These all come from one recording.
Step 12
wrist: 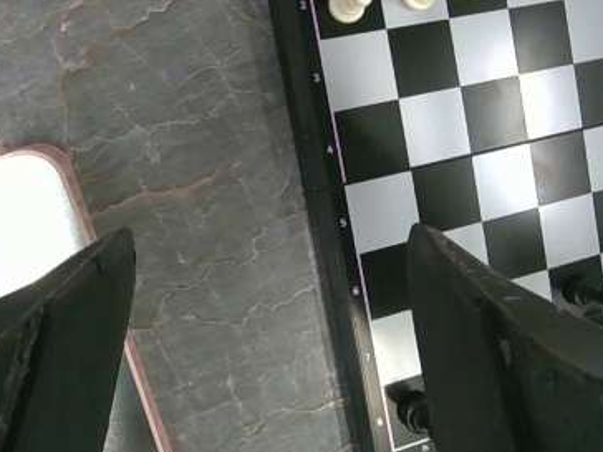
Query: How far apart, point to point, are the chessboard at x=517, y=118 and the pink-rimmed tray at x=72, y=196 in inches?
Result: Straight-line distance, the chessboard at x=517, y=118 to the pink-rimmed tray at x=72, y=196: 8.1 in.
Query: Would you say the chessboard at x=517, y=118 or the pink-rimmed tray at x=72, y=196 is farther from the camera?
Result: Between the chessboard at x=517, y=118 and the pink-rimmed tray at x=72, y=196, the object deeper in the scene is the chessboard.
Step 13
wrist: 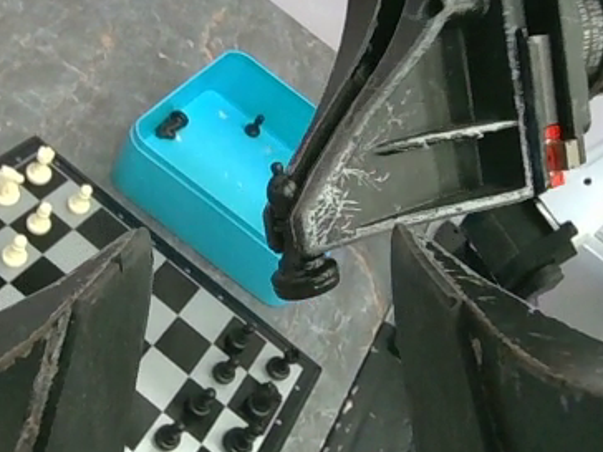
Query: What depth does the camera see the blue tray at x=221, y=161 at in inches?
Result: The blue tray at x=221, y=161 appears at a camera distance of 23.4 in.
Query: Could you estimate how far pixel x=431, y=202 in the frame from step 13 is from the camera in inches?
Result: The camera is separated from pixel x=431, y=202 in the frame from step 13 by 7.9 in.
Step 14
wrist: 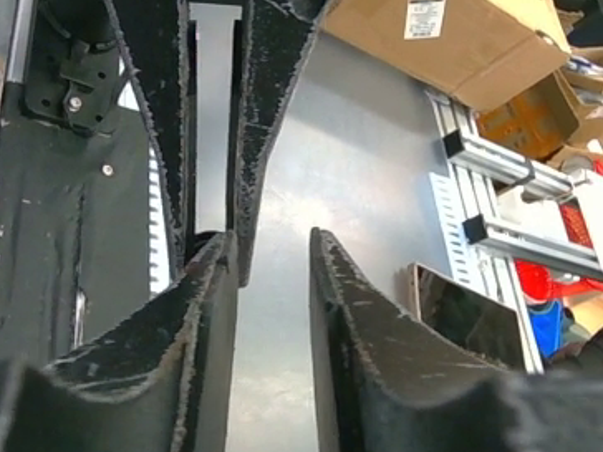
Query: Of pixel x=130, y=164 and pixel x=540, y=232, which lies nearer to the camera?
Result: Between pixel x=130, y=164 and pixel x=540, y=232, the lens is nearest to pixel x=130, y=164.
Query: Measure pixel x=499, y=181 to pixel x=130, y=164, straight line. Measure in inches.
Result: A string stretched from pixel x=499, y=181 to pixel x=130, y=164 would measure 20.4 in.
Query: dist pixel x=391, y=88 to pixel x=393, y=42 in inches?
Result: Taking depth into account, pixel x=391, y=88 and pixel x=393, y=42 are 2.2 in apart.
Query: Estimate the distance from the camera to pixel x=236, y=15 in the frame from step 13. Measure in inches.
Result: Relative to the camera, pixel x=236, y=15 in the frame from step 13 sits at a depth of 29.7 in.
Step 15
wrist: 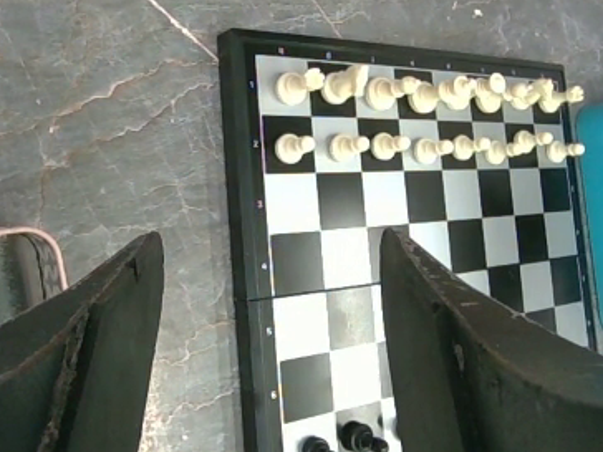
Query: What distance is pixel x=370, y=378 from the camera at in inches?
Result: From the look of it, pixel x=370, y=378 is 14.5 in from the camera.
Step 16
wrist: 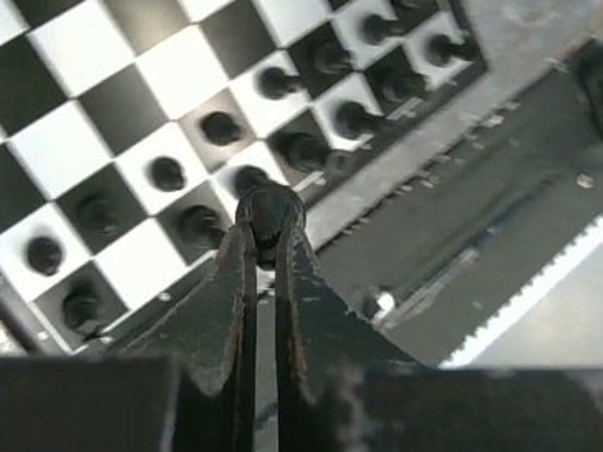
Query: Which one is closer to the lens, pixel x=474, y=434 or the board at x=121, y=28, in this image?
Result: In the depth comparison of pixel x=474, y=434 and the board at x=121, y=28, the closer one is pixel x=474, y=434.
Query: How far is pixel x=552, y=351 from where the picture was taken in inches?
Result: Pixel x=552, y=351 is at a depth of 18.1 in.
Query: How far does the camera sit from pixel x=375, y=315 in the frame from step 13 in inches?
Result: The estimated depth of pixel x=375, y=315 in the frame from step 13 from the camera is 22.9 in.
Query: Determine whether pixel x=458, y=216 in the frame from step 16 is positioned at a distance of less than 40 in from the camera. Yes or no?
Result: Yes.
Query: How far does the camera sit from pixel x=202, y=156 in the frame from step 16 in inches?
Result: Pixel x=202, y=156 in the frame from step 16 has a depth from the camera of 11.7 in.
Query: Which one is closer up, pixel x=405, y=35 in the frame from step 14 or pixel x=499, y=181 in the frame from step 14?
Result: Comparing how far pixel x=405, y=35 in the frame from step 14 and pixel x=499, y=181 in the frame from step 14 are from the camera, the nearer is pixel x=405, y=35 in the frame from step 14.
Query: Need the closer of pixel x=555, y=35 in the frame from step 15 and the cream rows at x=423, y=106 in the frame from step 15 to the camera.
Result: When pixel x=555, y=35 in the frame from step 15 and the cream rows at x=423, y=106 in the frame from step 15 are compared by distance to the camera, the closer is the cream rows at x=423, y=106 in the frame from step 15.
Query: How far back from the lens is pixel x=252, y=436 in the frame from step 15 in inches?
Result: The camera depth at pixel x=252, y=436 in the frame from step 15 is 13.2 in.
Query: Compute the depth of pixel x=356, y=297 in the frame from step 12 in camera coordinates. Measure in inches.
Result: Seen from the camera, pixel x=356, y=297 in the frame from step 12 lies at a depth of 11.7 in.
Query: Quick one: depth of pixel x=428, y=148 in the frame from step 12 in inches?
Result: The camera sees pixel x=428, y=148 in the frame from step 12 at a depth of 11.7 in.
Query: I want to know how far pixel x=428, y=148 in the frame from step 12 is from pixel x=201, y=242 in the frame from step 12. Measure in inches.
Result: Going straight from pixel x=428, y=148 in the frame from step 12 to pixel x=201, y=242 in the frame from step 12 covers 4.4 in.
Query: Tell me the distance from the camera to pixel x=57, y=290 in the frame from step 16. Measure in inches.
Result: Relative to the camera, pixel x=57, y=290 in the frame from step 16 sits at a depth of 11.1 in.
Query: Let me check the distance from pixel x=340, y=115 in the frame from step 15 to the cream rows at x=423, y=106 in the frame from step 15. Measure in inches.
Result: The Euclidean distance from pixel x=340, y=115 in the frame from step 15 to the cream rows at x=423, y=106 in the frame from step 15 measures 2.3 in.
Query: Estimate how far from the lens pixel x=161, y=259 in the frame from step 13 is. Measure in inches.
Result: The depth of pixel x=161, y=259 in the frame from step 13 is 19.0 in.
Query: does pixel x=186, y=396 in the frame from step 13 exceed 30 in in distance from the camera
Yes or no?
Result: No.
